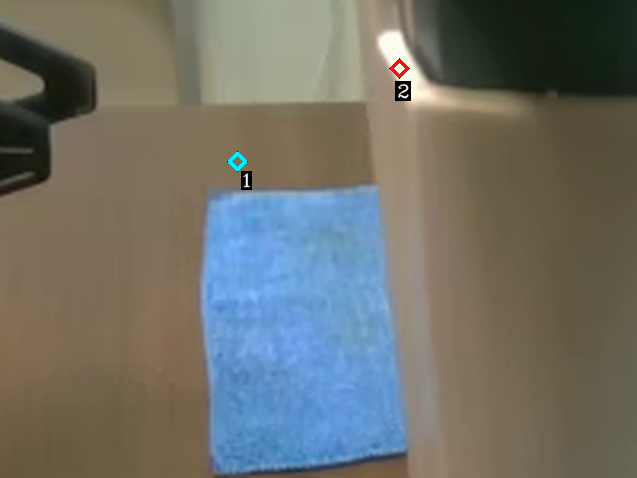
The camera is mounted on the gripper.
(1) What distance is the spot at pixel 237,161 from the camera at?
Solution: About 0.777 m
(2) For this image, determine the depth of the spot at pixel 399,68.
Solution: About 0.054 m
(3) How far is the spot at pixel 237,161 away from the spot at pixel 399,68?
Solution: About 0.726 m
